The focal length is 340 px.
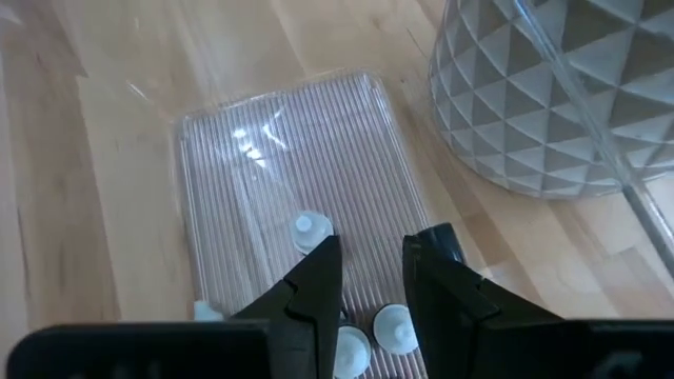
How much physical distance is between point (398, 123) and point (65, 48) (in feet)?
0.728

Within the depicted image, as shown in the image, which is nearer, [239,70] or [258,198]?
[258,198]

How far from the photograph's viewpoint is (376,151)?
0.188 meters

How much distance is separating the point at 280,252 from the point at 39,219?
0.136m

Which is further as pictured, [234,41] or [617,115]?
[234,41]

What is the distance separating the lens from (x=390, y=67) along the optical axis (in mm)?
205

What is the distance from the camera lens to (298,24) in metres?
0.219

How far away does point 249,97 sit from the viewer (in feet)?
0.666

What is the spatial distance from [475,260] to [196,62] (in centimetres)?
20.0

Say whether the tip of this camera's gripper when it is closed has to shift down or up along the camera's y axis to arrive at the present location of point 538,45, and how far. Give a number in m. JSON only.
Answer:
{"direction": "up", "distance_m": 0.061}

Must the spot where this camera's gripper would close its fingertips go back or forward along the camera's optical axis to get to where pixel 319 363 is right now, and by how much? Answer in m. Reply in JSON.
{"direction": "back", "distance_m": 0.042}

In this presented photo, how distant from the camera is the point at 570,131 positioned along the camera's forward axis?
0.378ft

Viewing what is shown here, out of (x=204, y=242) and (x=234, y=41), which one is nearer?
(x=204, y=242)

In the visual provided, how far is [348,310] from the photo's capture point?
16.1 centimetres

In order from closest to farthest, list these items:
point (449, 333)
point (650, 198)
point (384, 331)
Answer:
point (449, 333), point (384, 331), point (650, 198)

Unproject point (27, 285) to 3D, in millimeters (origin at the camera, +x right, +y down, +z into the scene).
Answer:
(-161, 49, 173)

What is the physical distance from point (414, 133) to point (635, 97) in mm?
106

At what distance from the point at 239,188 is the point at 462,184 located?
0.390 ft

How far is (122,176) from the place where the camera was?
0.625 feet

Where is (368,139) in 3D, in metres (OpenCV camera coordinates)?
(0.014, -0.028, 0.190)

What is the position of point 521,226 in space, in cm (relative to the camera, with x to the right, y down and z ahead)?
(9.0, 1.9, 17.1)

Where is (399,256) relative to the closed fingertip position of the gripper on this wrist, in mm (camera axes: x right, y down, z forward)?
(18, 14, 59)

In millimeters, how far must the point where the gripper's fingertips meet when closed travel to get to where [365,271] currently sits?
61

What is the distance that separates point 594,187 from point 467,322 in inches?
4.76

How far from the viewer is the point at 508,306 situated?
6.2 centimetres

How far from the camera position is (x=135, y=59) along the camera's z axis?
8.50 inches

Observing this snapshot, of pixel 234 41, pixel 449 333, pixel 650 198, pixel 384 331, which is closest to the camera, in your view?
pixel 449 333
